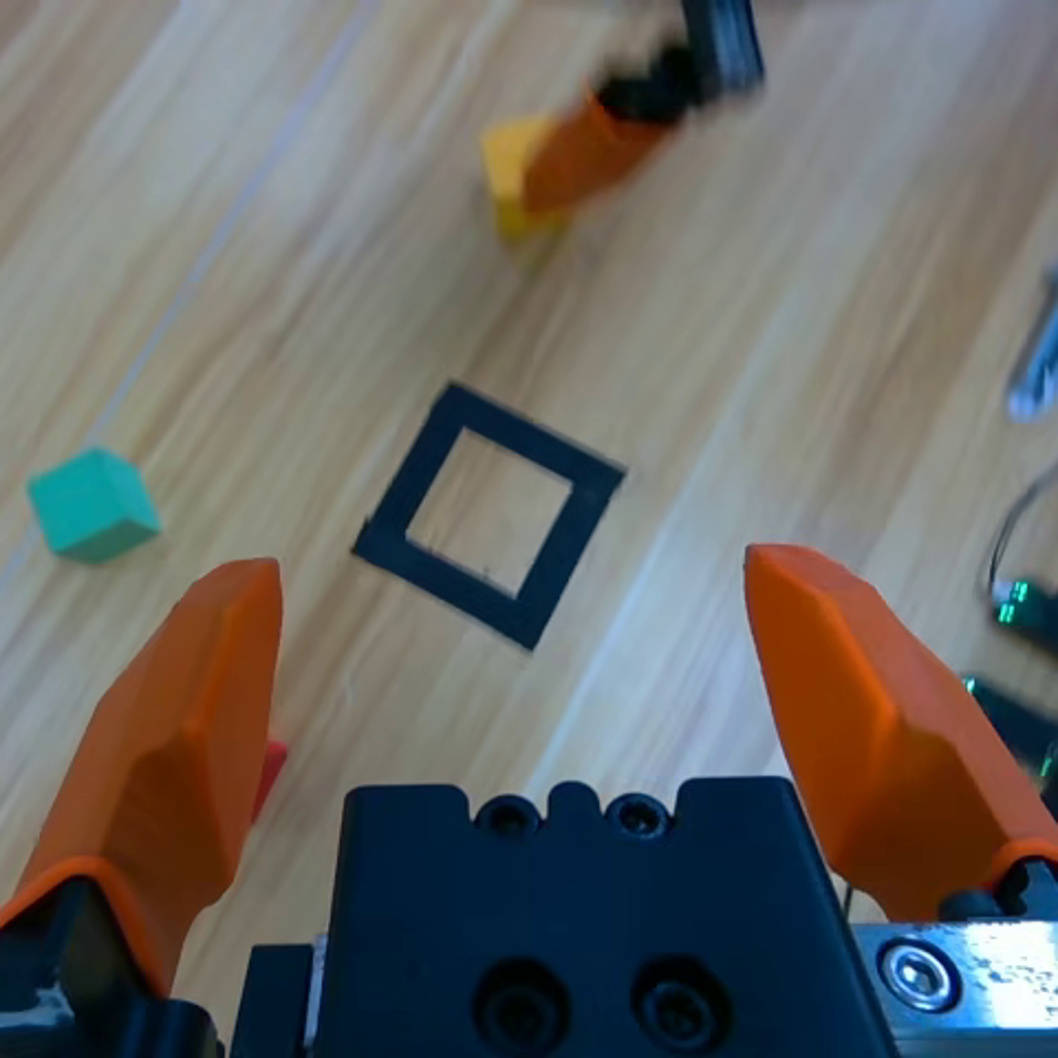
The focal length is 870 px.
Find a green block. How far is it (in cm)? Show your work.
Position in the image: (93, 505)
Edges: (69, 460), (116, 555)
Span in pixels = √((116 − 69)² + (555 − 460)²) = 106 px
Real span ≈ 5.2 cm
Depth = focal length × real span / span in pixels = 870 × 5.2 / 106 = 42.7 cm
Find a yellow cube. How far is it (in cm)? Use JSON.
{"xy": [510, 144], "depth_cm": 42.0}
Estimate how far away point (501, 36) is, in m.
0.481
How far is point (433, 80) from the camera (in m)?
0.479
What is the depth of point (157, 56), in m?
0.499
